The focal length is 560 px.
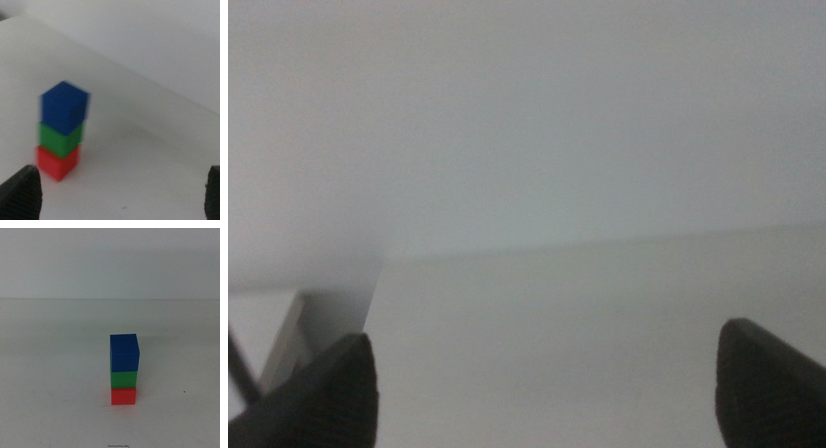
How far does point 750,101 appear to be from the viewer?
2.019 feet

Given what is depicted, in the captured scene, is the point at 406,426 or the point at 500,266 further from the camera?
the point at 500,266

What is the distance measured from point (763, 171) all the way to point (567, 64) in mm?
271

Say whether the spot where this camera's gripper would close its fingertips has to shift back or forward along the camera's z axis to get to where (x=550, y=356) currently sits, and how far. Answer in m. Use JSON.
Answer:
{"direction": "forward", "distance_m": 0.469}

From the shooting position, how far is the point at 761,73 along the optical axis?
598mm

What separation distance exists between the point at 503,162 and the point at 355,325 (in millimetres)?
338

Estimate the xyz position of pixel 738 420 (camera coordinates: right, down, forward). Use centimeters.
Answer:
(4.1, 3.8, 10.8)

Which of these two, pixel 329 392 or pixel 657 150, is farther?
pixel 657 150

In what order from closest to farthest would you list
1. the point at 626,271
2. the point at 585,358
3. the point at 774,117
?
the point at 585,358
the point at 774,117
the point at 626,271

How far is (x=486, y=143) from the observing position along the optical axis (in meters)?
0.643

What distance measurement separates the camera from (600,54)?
585 mm

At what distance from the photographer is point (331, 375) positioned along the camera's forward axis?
9.6 centimetres

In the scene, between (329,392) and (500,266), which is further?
(500,266)

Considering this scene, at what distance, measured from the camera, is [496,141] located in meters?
0.641

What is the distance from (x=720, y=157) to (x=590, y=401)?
12.60 inches

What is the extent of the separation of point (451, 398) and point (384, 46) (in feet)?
1.189

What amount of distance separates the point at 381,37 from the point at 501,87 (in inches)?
5.11

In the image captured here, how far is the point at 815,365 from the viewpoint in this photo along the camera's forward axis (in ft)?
0.311

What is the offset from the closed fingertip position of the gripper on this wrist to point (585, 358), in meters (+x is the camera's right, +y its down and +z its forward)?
(0.053, 0.110, 0.461)

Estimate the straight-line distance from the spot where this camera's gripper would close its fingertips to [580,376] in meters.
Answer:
0.463

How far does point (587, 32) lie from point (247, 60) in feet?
1.148

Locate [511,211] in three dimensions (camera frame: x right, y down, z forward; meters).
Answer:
(-0.019, -0.016, 0.695)

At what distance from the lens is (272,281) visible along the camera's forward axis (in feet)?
2.490

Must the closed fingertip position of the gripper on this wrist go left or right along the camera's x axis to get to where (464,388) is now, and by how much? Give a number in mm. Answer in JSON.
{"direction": "left", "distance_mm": 68}

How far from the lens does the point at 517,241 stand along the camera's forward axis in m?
0.723

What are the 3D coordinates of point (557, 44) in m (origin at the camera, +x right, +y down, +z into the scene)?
(0.031, -0.185, 0.579)

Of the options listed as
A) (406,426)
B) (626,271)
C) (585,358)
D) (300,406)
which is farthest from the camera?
(626,271)
